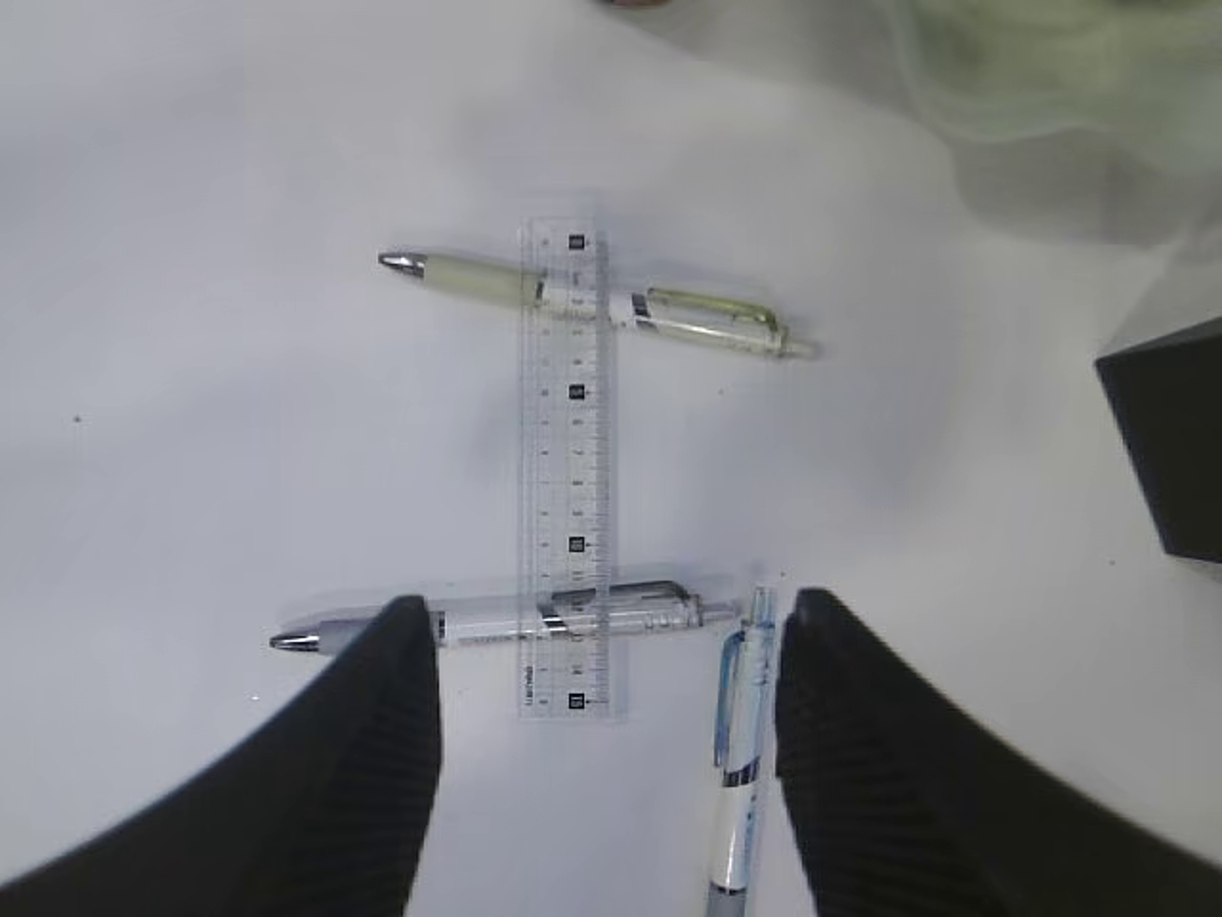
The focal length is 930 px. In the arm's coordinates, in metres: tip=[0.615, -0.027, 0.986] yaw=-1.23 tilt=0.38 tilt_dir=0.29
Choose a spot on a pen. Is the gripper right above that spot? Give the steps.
Pen: at (673, 314)
Going straight down, the gripper lands at: (583, 469)
Error right in the image ≈ 0.030 m
Error up in the image ≈ 0.052 m
Image right, in the arm's axes = (cos(yaw), sin(yaw)) = (cos(-1.23), sin(-1.23)) = (0.334, -0.942)
Image up, in the arm's axes = (-sin(yaw), cos(yaw)) = (0.942, 0.334)
Move = error right × image right + error up × image up = 0.030 × (0.334, -0.942) + 0.052 × (0.942, 0.334) = (0.059, -0.011) m
Goal = tip + move = (0.615, -0.027) + (0.059, -0.011) = (0.674, -0.038) m
Length of the move = √(0.059² + (-0.011)²) = 0.060 m
Lined up (within 0.02 m)? 0.060 ≥ 0.02, so no
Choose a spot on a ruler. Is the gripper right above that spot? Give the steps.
Ruler: at (566, 325)
Going straight down, the gripper lands at: (583, 469)
Error right in the image ≈ -0.005 m
Error up in the image ≈ 0.048 m
Image right, in the arm's axes = (cos(yaw), sin(yaw)) = (cos(-1.23), sin(-1.23)) = (0.334, -0.942)
Image up, in the arm's axes = (-sin(yaw), cos(yaw)) = (0.942, 0.334)
Move = error right × image right + error up × image up = -0.005 × (0.334, -0.942) + 0.048 × (0.942, 0.334) = (0.044, 0.021) m
Goal = tip + move = (0.615, -0.027) + (0.044, 0.021) = (0.659, -0.006) m
Length of the move = √(0.044² + 0.021²) = 0.049 m
Lined up (within 0.02 m)? 0.049 ≥ 0.02, so no
